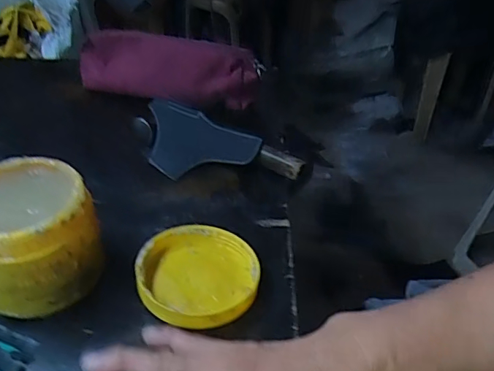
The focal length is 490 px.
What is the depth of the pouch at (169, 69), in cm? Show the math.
Edge pixels: (80, 54), (258, 80)
Real size ≈ 22.7 cm
Size in the image = √((258 − 80)² + (80 − 54)²) = 180 px
Depth = focal length × real size / size in the image = 490 × 22.7 / 180 = 61.8 cm
